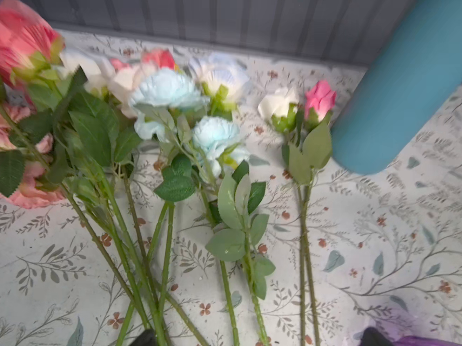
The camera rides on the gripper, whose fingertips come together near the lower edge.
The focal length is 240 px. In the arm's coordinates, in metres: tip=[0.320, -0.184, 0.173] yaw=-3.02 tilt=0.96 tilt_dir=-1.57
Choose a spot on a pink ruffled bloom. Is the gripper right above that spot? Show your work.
Pink ruffled bloom: at (320, 95)
Going straight down, the gripper lands at: (229, 342)
Error right in the picture ≈ 0.113 m
Error up in the picture ≈ 0.295 m
Picture right, in the arm's axes = (cos(yaw), sin(yaw)) = (cos(-3.02), sin(-3.02)) = (-0.993, -0.121)
Picture up, in the arm's axes = (-sin(yaw), cos(yaw)) = (0.121, -0.993)
Move = error right * picture right + error up * picture up = 0.113 * (-0.993, -0.121) + 0.295 * (0.121, -0.993) = (-0.077, -0.307) m
Target = tip + move = (0.320, -0.184) + (-0.077, -0.307) = (0.243, -0.491) m
Length of the move = sqrt((-0.077)^2 + (-0.307)^2) = 0.317 m
Lined up (within 0.02 m)? 0.317 >= 0.02, so no
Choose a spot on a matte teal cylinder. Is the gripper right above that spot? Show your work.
Matte teal cylinder: at (446, 34)
Going straight down, the gripper lands at: (229, 342)
Error right in the picture ≈ 0.161 m
Error up in the picture ≈ 0.216 m
Picture right, in the arm's axes = (cos(yaw), sin(yaw)) = (cos(-3.02), sin(-3.02)) = (-0.993, -0.121)
Picture up, in the arm's axes = (-sin(yaw), cos(yaw)) = (0.121, -0.993)
Move = error right * picture right + error up * picture up = 0.161 * (-0.993, -0.121) + 0.216 * (0.121, -0.993) = (-0.134, -0.234) m
Target = tip + move = (0.320, -0.184) + (-0.134, -0.234) = (0.186, -0.418) m
Length of the move = sqrt((-0.134)^2 + (-0.234)^2) = 0.270 m
Lined up (within 0.02 m)? 0.270 >= 0.02, so no
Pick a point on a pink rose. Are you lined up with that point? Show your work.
Pink rose: at (13, 34)
Going straight down, the gripper lands at: (229, 342)
Error right in the picture ≈ -0.219 m
Error up in the picture ≈ 0.239 m
Picture right, in the arm's axes = (cos(yaw), sin(yaw)) = (cos(-3.02), sin(-3.02)) = (-0.993, -0.121)
Picture up, in the arm's axes = (-sin(yaw), cos(yaw)) = (0.121, -0.993)
Move = error right * picture right + error up * picture up = -0.219 * (-0.993, -0.121) + 0.239 * (0.121, -0.993) = (0.246, -0.211) m
Target = tip + move = (0.320, -0.184) + (0.246, -0.211) = (0.566, -0.395) m
Length of the move = sqrt(0.246^2 + (-0.211)^2) = 0.324 m
Lined up (within 0.02 m)? 0.324 >= 0.02, so no
